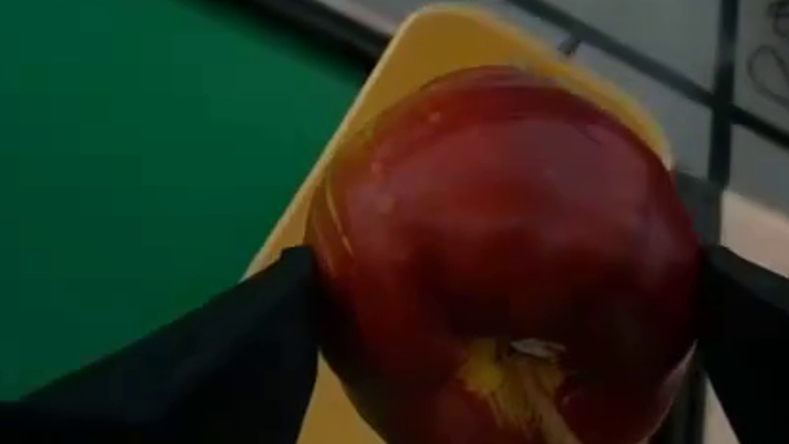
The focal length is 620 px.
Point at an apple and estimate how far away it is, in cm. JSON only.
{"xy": [500, 236], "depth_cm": 9.0}
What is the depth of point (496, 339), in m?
0.10
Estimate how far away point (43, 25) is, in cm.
30.2
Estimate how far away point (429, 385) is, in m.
0.10
